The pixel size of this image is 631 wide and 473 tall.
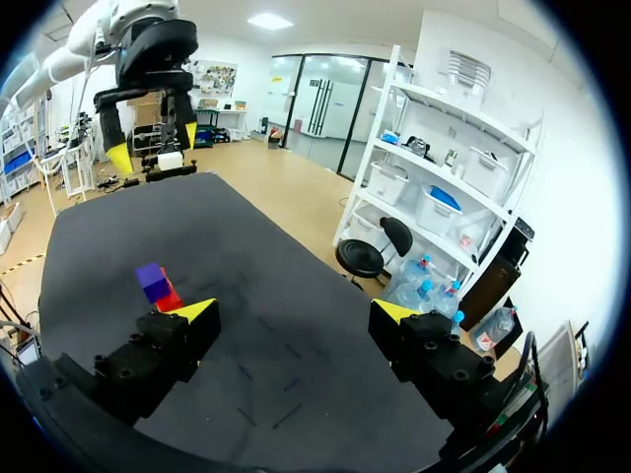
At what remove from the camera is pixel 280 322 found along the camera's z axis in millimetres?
337

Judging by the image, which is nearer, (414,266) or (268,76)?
(414,266)

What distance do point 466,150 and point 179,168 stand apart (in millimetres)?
3092

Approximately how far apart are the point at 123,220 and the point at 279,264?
0.46 m

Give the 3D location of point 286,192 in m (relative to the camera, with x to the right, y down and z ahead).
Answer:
(-0.187, -0.445, 2.494)

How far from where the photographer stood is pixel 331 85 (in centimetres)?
297.8

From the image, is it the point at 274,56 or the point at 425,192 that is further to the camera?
the point at 274,56

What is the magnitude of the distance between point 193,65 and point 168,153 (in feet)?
7.64

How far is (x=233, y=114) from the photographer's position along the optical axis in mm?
4013

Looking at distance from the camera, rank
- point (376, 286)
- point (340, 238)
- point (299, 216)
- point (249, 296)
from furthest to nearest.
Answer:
point (299, 216) > point (340, 238) > point (376, 286) > point (249, 296)

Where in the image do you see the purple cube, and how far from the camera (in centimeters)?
[151,276], 18.0 centimeters

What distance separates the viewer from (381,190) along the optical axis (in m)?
1.41

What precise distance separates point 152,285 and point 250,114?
16.490 feet

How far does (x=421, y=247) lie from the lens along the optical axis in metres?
1.44

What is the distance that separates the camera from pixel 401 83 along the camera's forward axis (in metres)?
1.02

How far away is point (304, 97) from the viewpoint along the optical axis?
11.309 ft

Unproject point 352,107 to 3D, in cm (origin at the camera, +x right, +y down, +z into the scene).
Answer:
(82.2, -197.9, 290.7)

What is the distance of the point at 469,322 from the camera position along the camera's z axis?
1.14 metres
